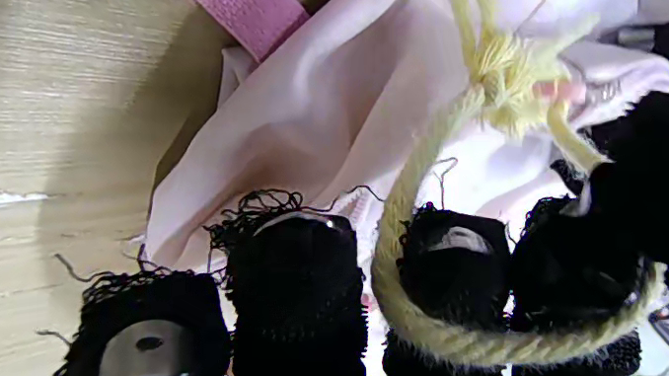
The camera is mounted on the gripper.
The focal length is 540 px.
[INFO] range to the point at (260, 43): 19.1 centimeters.
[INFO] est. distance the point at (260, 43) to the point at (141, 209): 10.1 centimeters.
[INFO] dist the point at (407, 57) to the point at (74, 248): 16.2 centimeters.
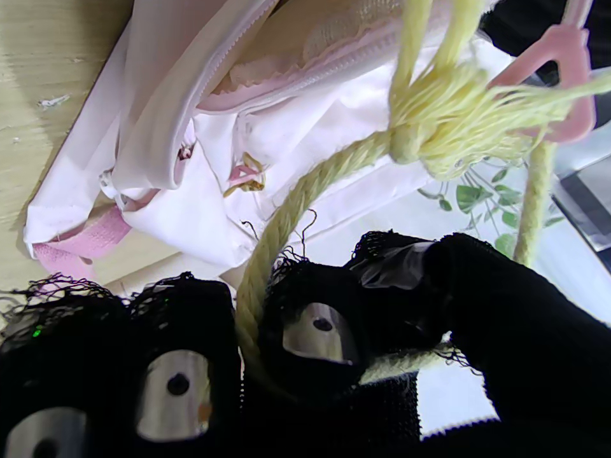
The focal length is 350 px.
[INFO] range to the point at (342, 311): 9.1 centimeters.
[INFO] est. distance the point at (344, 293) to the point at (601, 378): 5.2 centimeters.
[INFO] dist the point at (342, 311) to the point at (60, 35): 15.8 centimeters.
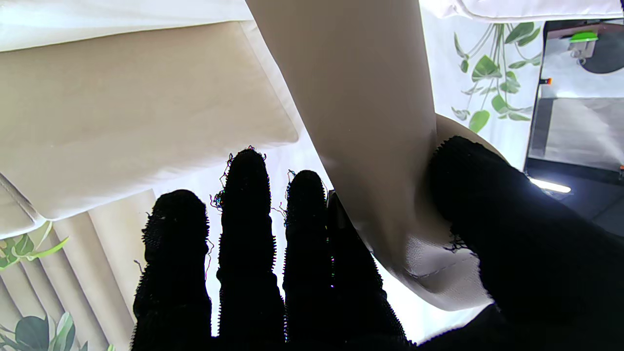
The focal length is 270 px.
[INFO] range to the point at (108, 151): 36.8 centimeters.
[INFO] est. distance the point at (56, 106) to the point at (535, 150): 359.4 centimeters.
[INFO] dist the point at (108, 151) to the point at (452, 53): 85.5 centimeters.
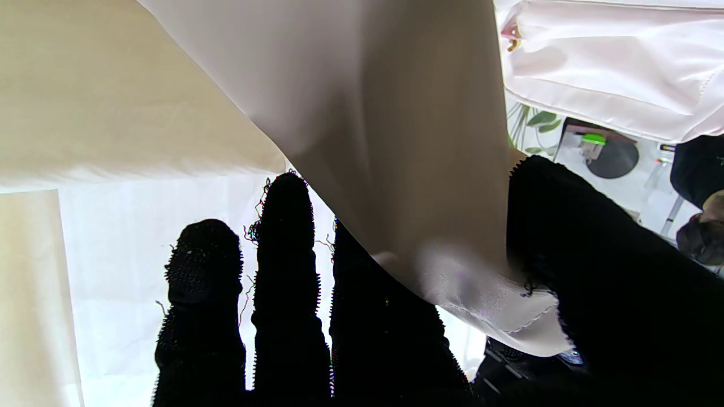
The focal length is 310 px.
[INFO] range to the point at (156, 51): 34.7 centimeters.
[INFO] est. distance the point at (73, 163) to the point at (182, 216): 12.4 centimeters.
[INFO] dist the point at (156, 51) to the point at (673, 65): 57.7 centimeters.
